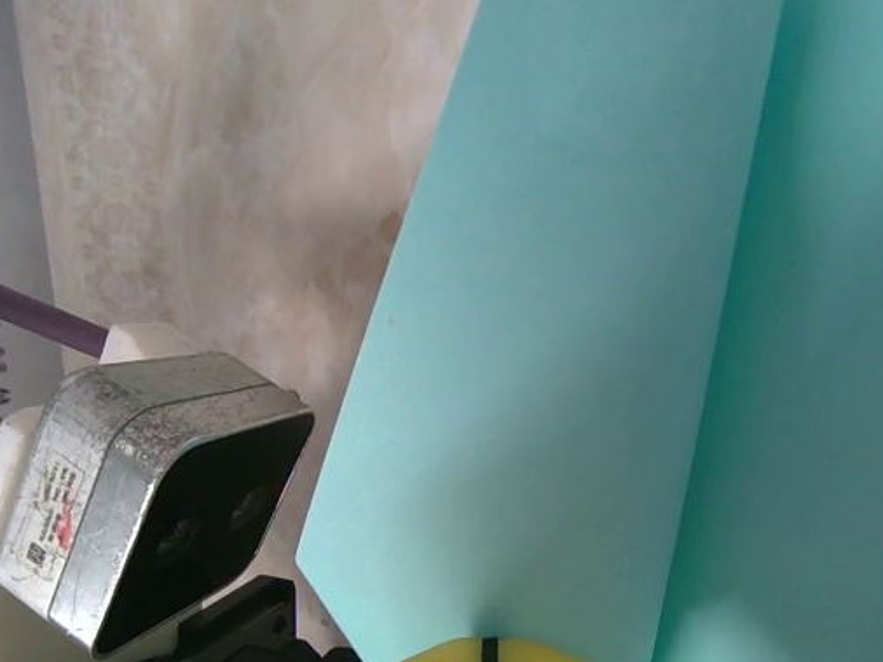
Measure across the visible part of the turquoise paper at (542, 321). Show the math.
True size ≈ 4.4 cm
Edge pixels: (382, 289), (709, 356)
Size in the image = √((709 − 382)² + (356 − 289)²) = 334 px
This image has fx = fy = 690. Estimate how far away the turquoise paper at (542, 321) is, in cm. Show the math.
Depth = focal length × true size / size in the image = 690 × 4.4 / 334 = 9.1 cm
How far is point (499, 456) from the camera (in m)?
0.091
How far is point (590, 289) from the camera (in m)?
0.085
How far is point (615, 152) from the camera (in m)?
0.082
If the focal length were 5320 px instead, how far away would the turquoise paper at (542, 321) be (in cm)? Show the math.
Depth = focal length × true size / size in the image = 5320 × 4.4 / 334 = 70.1 cm
